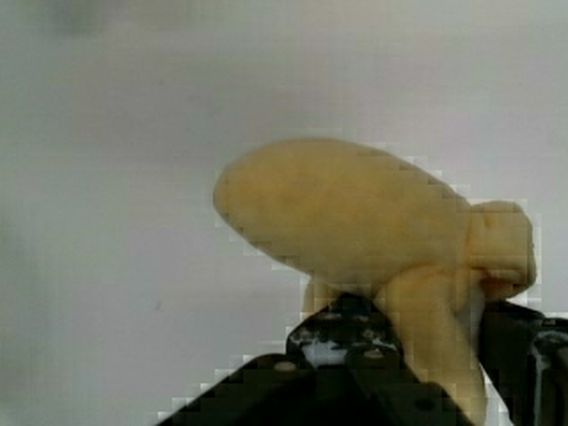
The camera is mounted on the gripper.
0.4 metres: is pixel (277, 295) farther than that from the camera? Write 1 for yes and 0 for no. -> 0
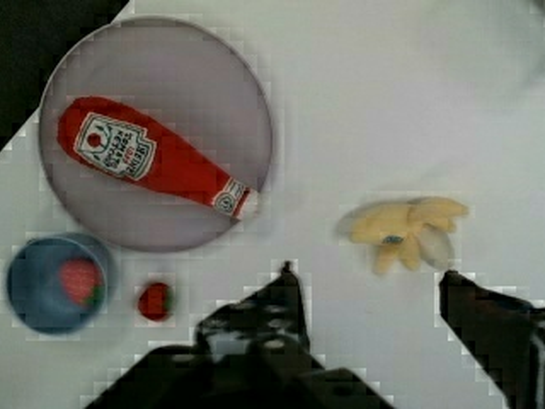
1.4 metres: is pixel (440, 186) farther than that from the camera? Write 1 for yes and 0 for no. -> 0
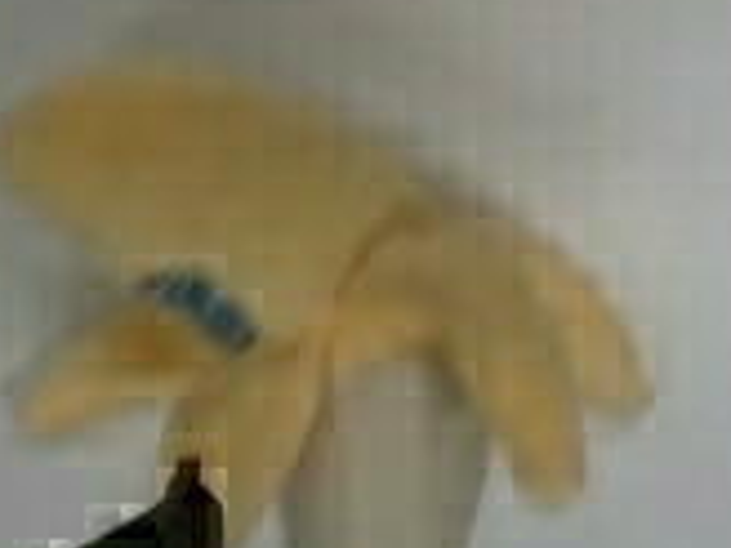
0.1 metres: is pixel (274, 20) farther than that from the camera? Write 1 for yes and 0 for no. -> 1
